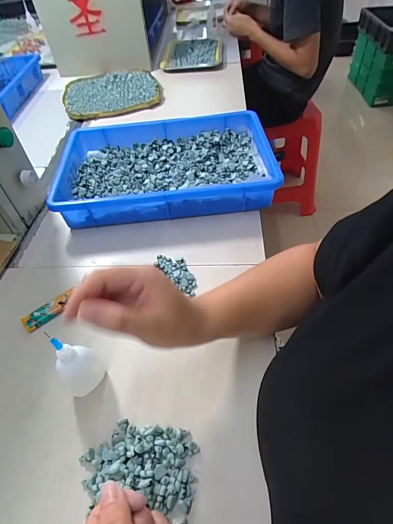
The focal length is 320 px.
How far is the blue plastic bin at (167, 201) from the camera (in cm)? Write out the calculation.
Edge pixels: (46, 201), (283, 176)
True size ≈ 43.3 cm
Size in the image = sqrt((283 - 46)^2 + (201 - 176)^2) = 238 px
Depth = focal length * true size / size in the image = 320 * 43.3 / 238 = 58.2 cm
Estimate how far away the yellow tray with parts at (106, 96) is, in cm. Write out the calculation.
Edge pixels: (62, 103), (160, 86)
True size ≈ 27.2 cm
Size in the image = sqrt((160 - 62)^2 + (103 - 86)^2) = 99 px
Depth = focal length * true size / size in the image = 320 * 27.2 / 99 = 87.9 cm
